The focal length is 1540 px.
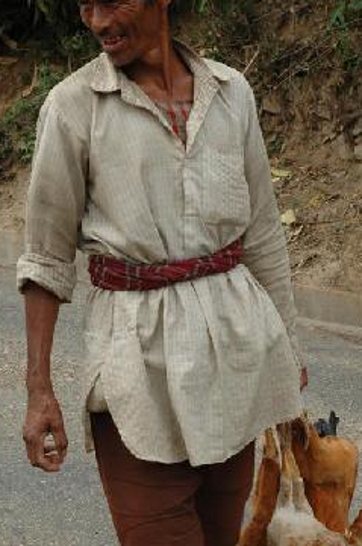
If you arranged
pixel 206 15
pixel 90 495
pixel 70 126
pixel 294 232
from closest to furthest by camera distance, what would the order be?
pixel 70 126
pixel 90 495
pixel 294 232
pixel 206 15

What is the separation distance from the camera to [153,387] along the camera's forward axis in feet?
11.1

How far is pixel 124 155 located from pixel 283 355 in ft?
2.02

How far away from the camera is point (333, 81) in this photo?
10356mm

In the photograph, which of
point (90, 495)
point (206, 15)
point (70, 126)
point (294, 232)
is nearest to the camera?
point (70, 126)

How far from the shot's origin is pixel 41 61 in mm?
12505

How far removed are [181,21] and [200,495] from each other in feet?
28.6

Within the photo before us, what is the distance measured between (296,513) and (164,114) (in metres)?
0.96

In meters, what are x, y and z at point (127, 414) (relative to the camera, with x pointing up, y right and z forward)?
(-0.31, -0.12, 3.34)

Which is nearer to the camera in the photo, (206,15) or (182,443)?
(182,443)

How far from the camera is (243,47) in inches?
437

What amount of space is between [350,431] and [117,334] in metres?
3.29

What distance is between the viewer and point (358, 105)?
1014 cm

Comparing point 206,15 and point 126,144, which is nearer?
point 126,144

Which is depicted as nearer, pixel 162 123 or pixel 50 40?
pixel 162 123

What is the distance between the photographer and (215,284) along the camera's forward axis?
3438 mm

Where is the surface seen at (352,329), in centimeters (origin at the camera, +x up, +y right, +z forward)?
(-32, 96, 864)

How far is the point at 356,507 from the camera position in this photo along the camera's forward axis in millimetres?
5578

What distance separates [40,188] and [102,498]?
8.08 ft

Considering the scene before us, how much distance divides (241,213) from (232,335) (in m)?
0.28

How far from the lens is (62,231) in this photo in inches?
134

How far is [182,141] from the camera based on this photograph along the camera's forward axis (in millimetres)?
3390

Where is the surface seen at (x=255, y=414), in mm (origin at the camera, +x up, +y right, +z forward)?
(-321, 168, 3479)
